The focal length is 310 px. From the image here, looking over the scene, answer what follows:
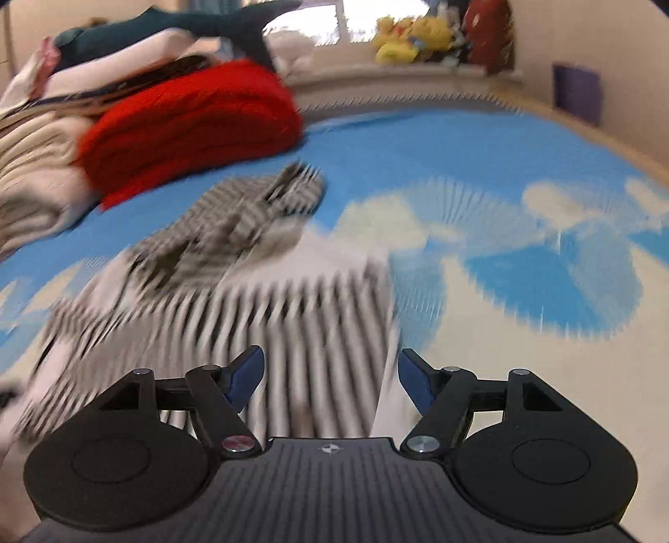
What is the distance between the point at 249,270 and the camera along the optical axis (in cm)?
33.7

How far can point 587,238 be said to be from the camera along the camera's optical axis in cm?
30.2

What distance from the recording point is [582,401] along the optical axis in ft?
0.536

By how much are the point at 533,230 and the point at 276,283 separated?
0.311m

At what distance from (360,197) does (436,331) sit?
0.269 m

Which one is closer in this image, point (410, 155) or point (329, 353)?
point (329, 353)

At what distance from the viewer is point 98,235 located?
1.800ft

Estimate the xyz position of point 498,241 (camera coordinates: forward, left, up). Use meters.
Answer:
(0.321, -0.184, 0.045)

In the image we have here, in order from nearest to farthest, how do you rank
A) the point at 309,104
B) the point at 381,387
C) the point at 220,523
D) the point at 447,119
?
1. the point at 220,523
2. the point at 381,387
3. the point at 447,119
4. the point at 309,104

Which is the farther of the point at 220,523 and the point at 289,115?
the point at 289,115

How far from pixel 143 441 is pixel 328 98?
1.173 m

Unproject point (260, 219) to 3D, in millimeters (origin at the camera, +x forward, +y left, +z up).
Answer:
(389, 97, 78)

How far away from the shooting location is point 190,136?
611mm

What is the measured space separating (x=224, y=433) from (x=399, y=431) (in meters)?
0.153

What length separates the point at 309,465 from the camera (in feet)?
0.168

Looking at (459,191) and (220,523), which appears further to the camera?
(459,191)

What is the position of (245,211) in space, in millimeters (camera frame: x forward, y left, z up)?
(393, 119, 92)

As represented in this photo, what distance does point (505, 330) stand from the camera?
22.9 centimetres

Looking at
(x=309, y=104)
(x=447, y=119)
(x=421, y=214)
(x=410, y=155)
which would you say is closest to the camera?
(x=421, y=214)

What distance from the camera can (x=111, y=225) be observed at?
57.6 centimetres

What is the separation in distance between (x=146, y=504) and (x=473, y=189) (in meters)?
0.491

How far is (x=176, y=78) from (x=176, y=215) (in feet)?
1.500

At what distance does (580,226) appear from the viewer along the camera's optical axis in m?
0.322
